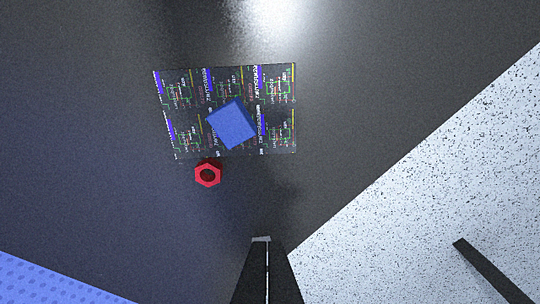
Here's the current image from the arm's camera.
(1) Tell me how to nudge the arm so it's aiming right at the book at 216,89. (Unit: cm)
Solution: 6.5 cm left, 3.6 cm up
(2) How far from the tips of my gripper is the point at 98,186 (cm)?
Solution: ~38.1 cm
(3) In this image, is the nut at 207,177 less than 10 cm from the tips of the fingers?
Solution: no
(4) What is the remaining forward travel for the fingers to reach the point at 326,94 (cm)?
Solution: ~22.9 cm
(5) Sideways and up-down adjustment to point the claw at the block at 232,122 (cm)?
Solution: 4.2 cm left, 0.3 cm up
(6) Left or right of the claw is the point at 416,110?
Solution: right
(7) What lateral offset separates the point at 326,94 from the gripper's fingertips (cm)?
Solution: 8.3 cm right
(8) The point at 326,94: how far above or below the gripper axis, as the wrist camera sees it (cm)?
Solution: 2.5 cm up
